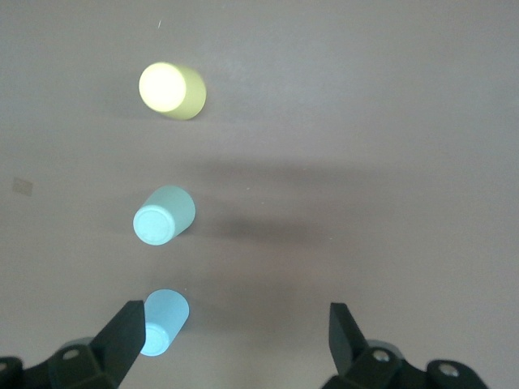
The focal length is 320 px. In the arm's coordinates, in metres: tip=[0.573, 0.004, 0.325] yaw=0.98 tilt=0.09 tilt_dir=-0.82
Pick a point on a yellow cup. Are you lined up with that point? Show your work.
Yellow cup: pixel (172, 89)
Going straight down, the gripper lands at: (256, 191)
Gap right in the picture ≈ -0.096 m
Gap up in the picture ≈ 0.141 m
Picture right, in the arm's axes = (cos(yaw), sin(yaw)) = (cos(0.98), sin(0.98)) = (0.557, 0.830)
Picture up, in the arm's axes = (-sin(yaw), cos(yaw)) = (-0.830, 0.557)
Move = gap right * picture right + gap up * picture up = -0.096 * (0.557, 0.830) + 0.141 * (-0.830, 0.557) = (-0.171, -0.001) m
Goal = tip + move = (0.573, 0.004) + (-0.171, -0.001) = (0.402, 0.003) m
Length of the move = sqrt((-0.171)^2 + (-0.001)^2) = 0.171 m
Lined up (within 0.02 m)? 0.171 >= 0.02, so no
